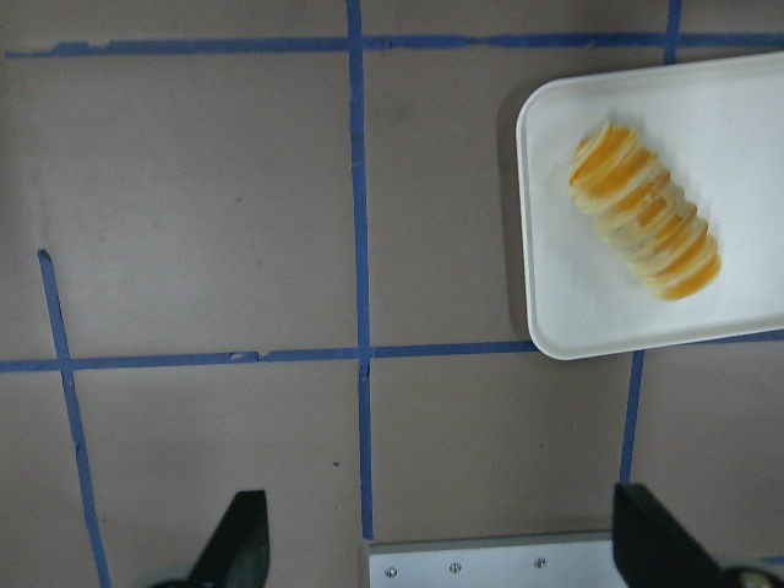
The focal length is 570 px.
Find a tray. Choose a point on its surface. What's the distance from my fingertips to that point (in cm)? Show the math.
Where the fingertips would meet: pixel (436, 499), depth: about 16.0 cm
Tray: pixel (735, 136), depth: about 44.8 cm
Forward = object depth - fingertip depth = 44.8 - 16.0 = 28.8 cm
Right of the fingertips: about 25.7 cm
Down from the fingertips: about -18.2 cm
Total distance = sqrt(forward^2 + right^2 + down^2) = sqrt(28.8^2 + 25.7^2 + (-18.2)^2) = 42.7 cm
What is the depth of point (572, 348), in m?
0.487
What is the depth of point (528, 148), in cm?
44.1
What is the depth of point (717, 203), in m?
0.462
